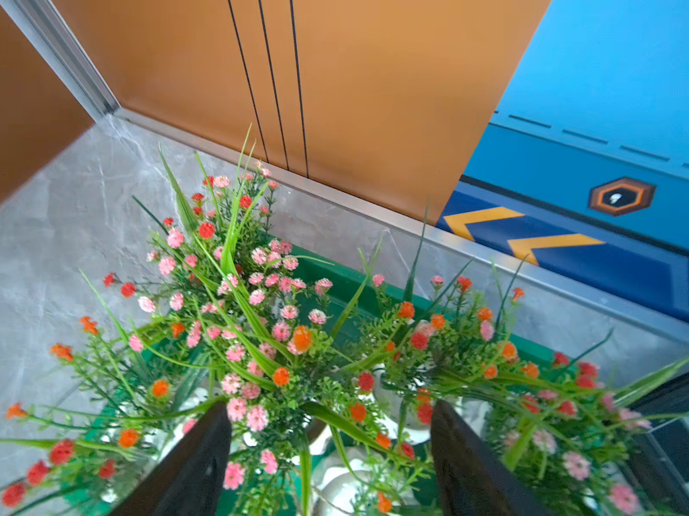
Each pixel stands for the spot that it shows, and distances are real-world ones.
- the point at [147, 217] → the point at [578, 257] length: 55.2 centimetres
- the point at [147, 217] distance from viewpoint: 38.4 centimetres
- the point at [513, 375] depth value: 16.6 centimetres
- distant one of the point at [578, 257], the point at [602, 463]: the point at [578, 257]
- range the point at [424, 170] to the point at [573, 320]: 23.1 centimetres
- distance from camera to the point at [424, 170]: 34.8 centimetres
